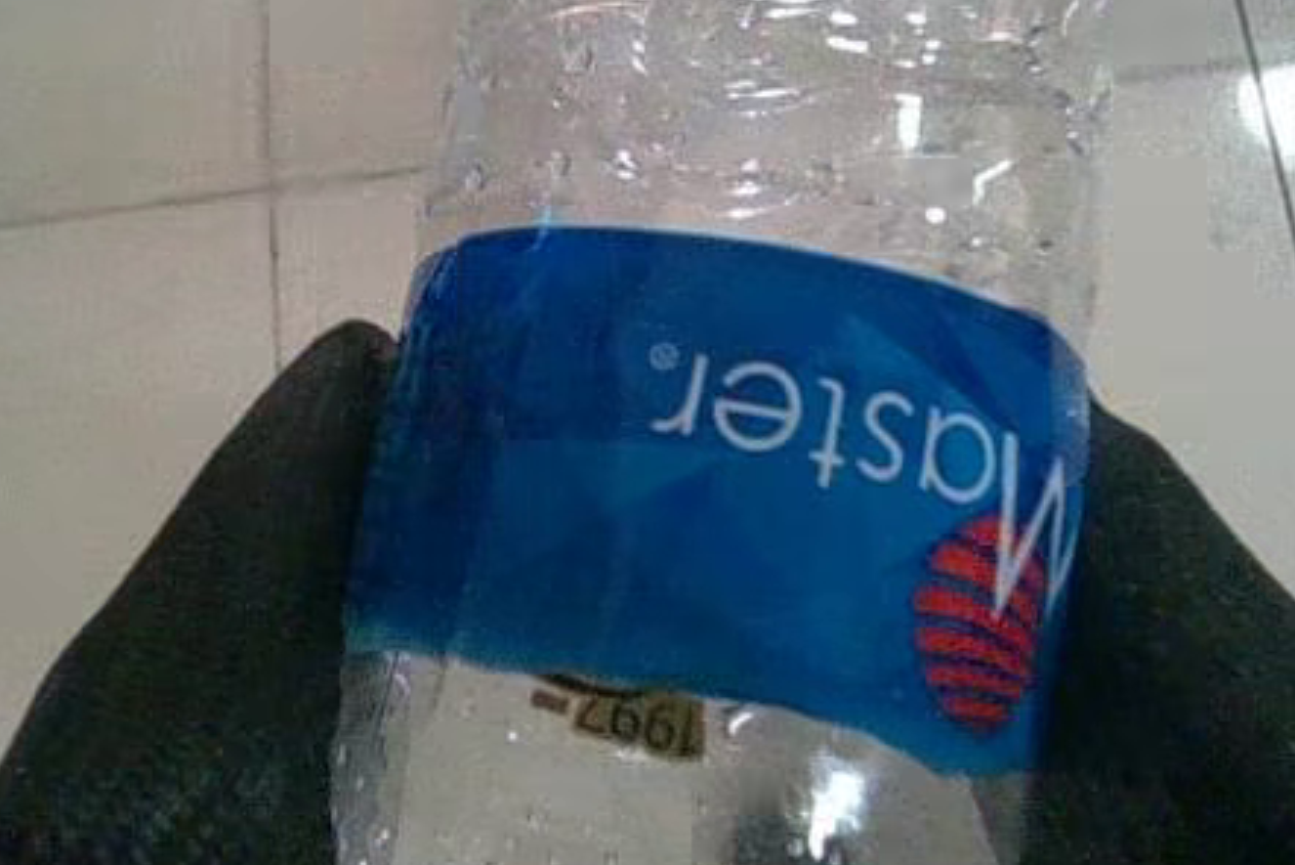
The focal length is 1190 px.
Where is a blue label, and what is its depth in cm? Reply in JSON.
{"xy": [684, 461], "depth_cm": 6.7}
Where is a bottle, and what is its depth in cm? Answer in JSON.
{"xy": [716, 549], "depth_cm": 6.5}
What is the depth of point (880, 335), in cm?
6.9
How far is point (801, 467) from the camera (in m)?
0.07
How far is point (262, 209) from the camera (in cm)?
69.0
